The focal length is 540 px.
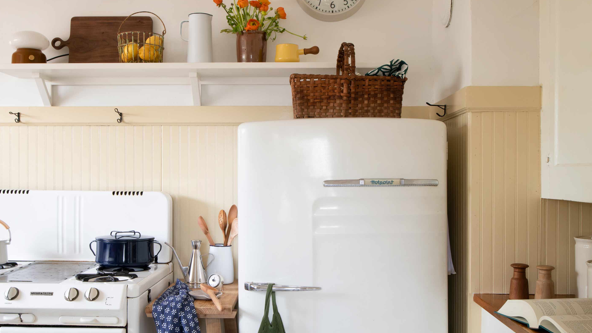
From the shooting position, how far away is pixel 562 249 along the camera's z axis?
199cm

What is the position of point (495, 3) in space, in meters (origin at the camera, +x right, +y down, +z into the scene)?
(0.71, -0.58, 2.02)

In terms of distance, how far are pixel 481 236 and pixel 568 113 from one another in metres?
0.50

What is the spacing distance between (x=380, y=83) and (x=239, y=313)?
0.99 metres

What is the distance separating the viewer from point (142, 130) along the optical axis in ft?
8.09

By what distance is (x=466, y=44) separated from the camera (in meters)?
2.07

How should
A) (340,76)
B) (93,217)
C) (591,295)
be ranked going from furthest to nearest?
(93,217), (340,76), (591,295)

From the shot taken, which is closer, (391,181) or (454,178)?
(391,181)

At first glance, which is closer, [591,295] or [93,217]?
[591,295]

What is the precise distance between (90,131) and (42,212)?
16.8 inches

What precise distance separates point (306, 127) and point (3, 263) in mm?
1417

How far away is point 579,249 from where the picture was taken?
5.72 feet

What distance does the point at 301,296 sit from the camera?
1.80 m

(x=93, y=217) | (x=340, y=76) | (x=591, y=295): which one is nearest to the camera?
(x=591, y=295)

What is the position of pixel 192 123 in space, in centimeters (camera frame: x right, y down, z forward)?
(-48, -19, 246)

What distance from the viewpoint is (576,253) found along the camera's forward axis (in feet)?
5.81

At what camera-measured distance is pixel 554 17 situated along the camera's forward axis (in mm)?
1904

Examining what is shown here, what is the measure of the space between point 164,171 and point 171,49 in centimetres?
56

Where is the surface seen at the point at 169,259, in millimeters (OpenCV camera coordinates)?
(-576, 423, 2392)

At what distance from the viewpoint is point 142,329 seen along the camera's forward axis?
6.33 feet

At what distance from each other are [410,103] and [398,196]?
2.58 feet

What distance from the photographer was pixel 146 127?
2466mm

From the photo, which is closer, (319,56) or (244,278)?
(244,278)
